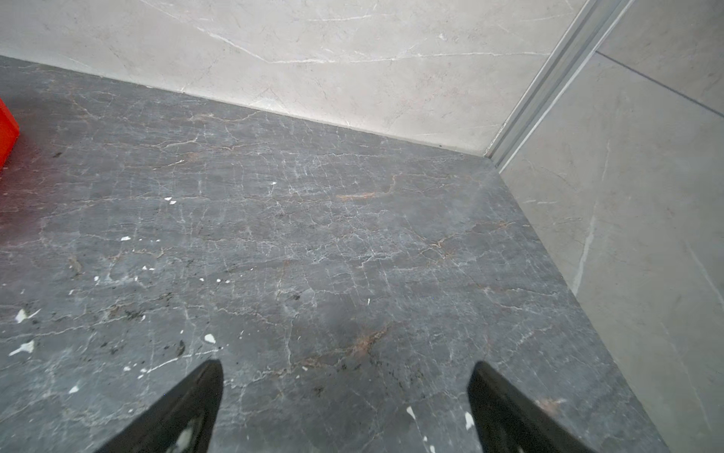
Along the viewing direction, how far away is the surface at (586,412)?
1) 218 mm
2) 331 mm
1) 218 mm
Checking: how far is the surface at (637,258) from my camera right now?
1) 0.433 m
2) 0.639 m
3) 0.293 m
3) 0.293 m
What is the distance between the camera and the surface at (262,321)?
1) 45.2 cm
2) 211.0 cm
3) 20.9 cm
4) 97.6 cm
3) 20.9 cm
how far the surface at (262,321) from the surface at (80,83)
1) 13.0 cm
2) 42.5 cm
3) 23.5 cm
2) 42.5 cm
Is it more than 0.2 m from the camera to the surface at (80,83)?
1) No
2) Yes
2) Yes
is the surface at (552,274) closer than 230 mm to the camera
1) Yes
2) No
2) No
